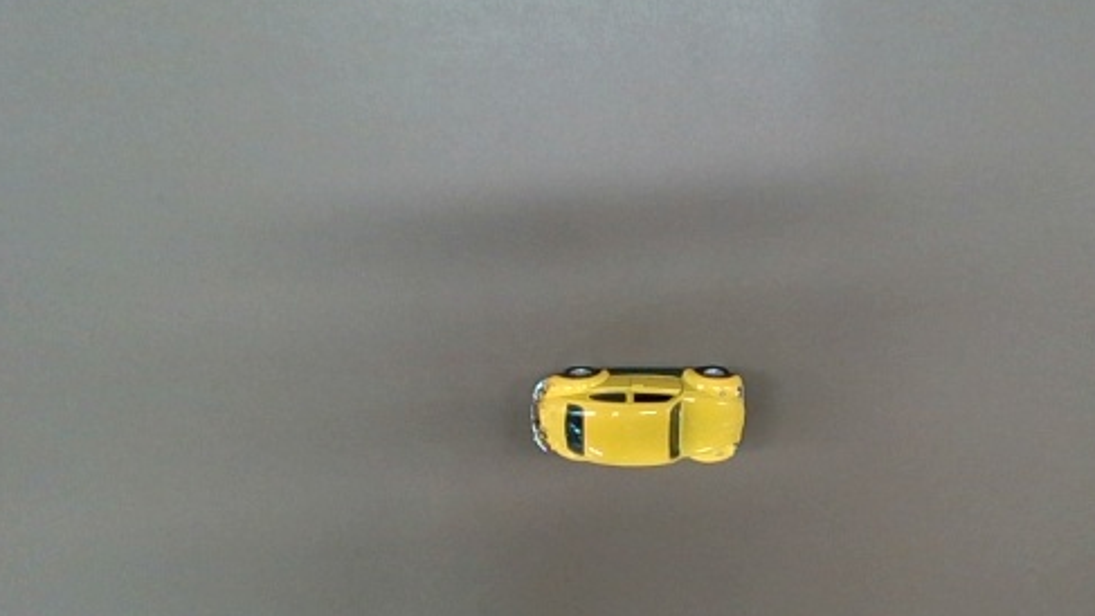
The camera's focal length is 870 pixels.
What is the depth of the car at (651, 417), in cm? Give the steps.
Actual span ~ 10.8 cm
Edges: (531, 417), (745, 417)
Span in pixels = 745 - 531 = 214 px
Distance from the camera = focal length * actual span / span in pixels = 870 * 10.8 / 214 = 43.9 cm
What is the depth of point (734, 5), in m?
0.398
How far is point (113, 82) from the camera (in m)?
0.396
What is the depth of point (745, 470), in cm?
47.7
